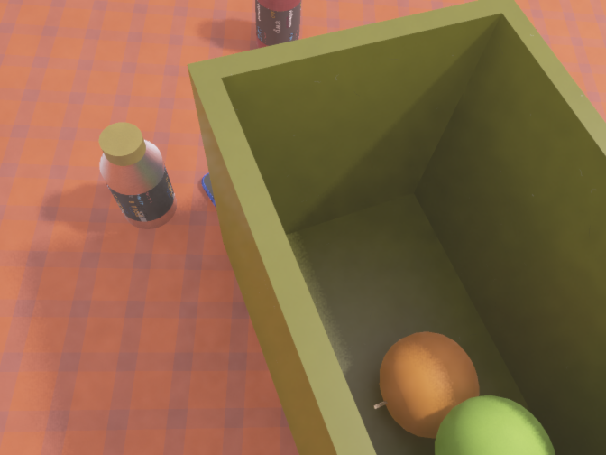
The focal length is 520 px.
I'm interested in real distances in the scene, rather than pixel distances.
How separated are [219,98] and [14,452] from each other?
1.003ft

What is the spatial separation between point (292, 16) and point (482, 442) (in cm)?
42.2

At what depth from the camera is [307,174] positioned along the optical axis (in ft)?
1.271

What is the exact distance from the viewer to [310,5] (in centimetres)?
60.4

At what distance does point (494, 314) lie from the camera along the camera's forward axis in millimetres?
420

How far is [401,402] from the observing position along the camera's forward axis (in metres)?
0.354

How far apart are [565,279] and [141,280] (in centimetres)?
33.0

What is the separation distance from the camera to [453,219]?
438 millimetres

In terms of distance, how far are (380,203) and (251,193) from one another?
268mm

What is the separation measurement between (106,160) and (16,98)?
0.642ft

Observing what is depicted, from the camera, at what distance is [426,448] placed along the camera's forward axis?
39.6 cm

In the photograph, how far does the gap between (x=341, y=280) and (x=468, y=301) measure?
0.377ft

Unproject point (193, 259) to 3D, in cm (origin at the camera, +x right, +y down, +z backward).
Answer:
(-9.5, 2.8, -45.8)

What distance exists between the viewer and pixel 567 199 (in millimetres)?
297

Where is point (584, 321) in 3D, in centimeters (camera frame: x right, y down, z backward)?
(17.8, 6.0, -31.5)

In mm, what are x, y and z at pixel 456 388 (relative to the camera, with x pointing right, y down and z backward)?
(105, 110, -345)

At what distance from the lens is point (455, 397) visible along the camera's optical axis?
344 millimetres

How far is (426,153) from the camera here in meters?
0.431
